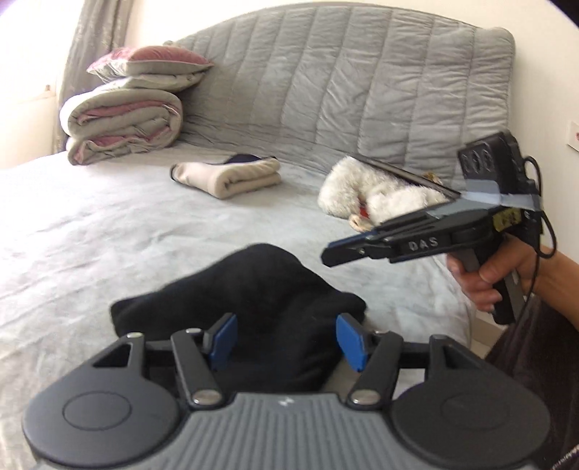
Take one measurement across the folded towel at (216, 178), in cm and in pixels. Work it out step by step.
True size ≈ 23.1 cm
Edge pixels: (179, 183), (278, 171)
Size in pixels = √((278 − 179)² + (183 − 171)²) = 100 px
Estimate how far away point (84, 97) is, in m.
0.684
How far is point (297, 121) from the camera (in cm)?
78.8
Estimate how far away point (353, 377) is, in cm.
19.4
